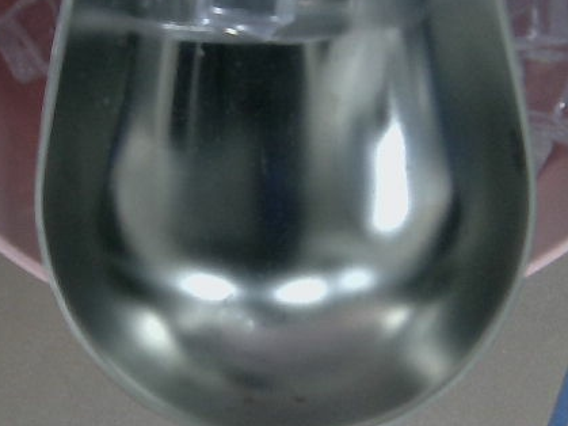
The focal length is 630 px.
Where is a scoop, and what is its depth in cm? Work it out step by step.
Location: (285, 236)
Endpoints: (39, 222), (529, 222)
Size in pixels = 529 - 39 = 490 px
Real size ≈ 10.8 cm
Depth = focal length * real size / size in pixels = 630 * 10.8 / 490 = 13.9 cm
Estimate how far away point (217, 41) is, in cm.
15.3
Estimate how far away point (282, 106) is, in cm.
15.1
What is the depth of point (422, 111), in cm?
15.1
